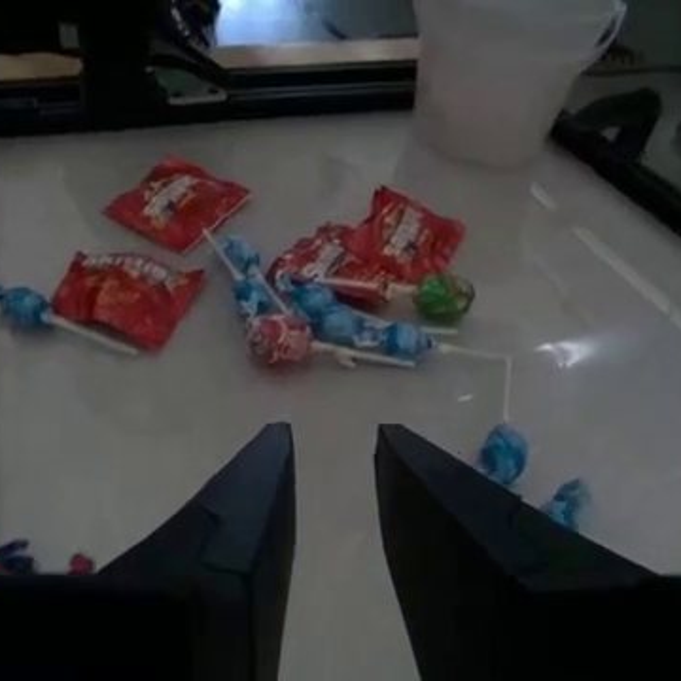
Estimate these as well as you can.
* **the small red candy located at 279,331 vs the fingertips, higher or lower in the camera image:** higher
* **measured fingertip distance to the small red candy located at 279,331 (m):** 0.198
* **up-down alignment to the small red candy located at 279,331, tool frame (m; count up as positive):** -0.046
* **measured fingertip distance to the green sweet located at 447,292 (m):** 0.252
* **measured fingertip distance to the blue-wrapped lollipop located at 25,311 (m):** 0.253
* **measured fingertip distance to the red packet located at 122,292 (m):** 0.243
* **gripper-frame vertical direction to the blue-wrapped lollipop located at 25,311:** down
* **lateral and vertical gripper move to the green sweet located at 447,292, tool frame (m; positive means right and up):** [0.081, -0.038]
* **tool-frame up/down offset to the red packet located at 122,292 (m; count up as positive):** -0.034
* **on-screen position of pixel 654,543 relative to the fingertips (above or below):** below
